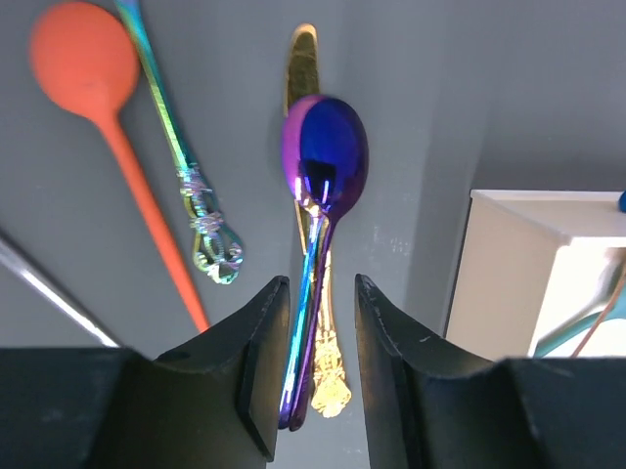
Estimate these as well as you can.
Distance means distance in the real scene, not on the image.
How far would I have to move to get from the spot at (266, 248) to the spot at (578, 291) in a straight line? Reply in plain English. Just about 20.1 cm.
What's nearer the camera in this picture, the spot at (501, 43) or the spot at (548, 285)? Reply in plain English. Looks like the spot at (548, 285).
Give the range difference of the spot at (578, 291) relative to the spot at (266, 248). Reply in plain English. About 3.9 cm further away.
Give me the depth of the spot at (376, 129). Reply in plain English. 18.9 cm, roughly.
